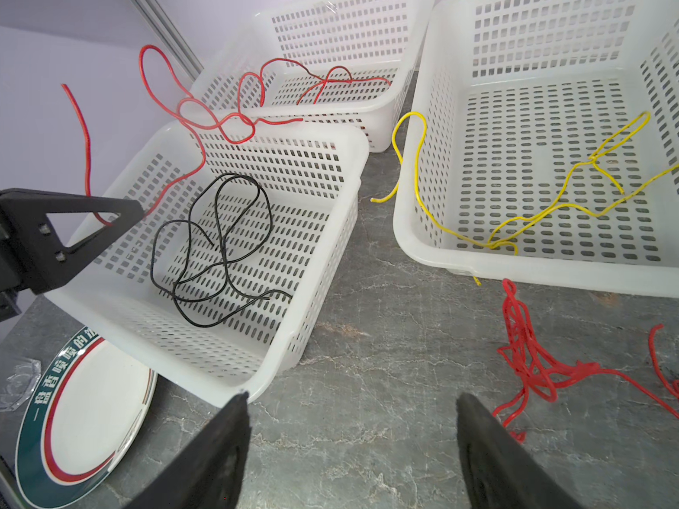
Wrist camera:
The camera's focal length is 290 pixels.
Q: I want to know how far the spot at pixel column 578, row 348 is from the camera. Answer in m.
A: 0.242 m
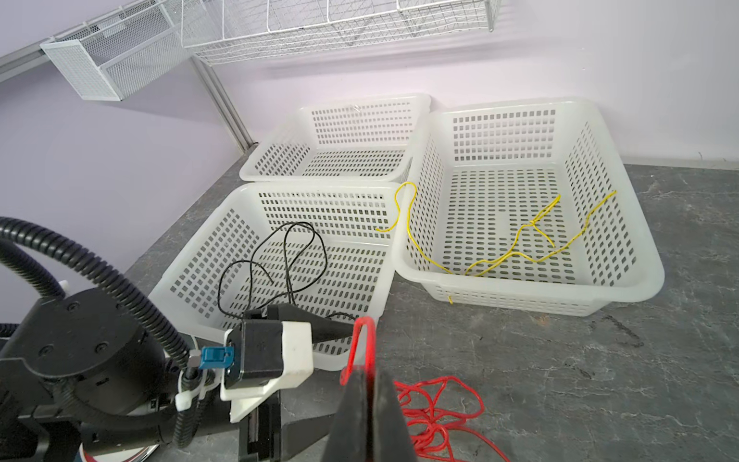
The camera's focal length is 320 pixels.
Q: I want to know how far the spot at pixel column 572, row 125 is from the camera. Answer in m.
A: 0.511 m
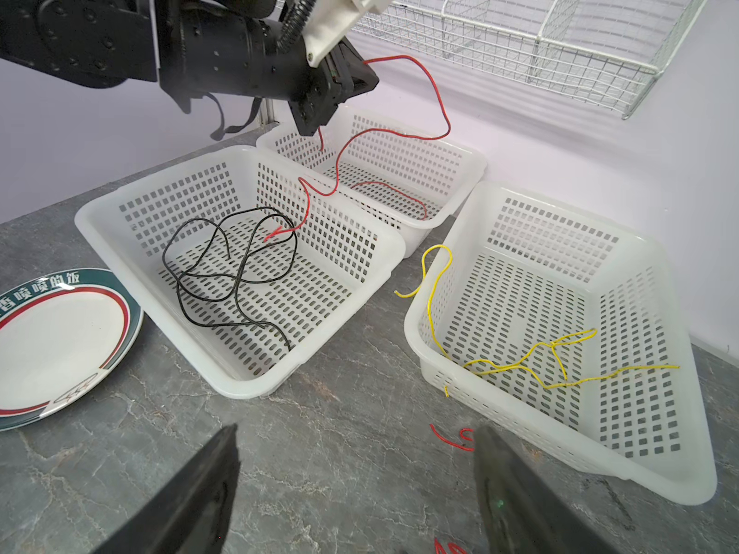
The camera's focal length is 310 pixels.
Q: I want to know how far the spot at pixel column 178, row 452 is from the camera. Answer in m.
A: 0.311 m
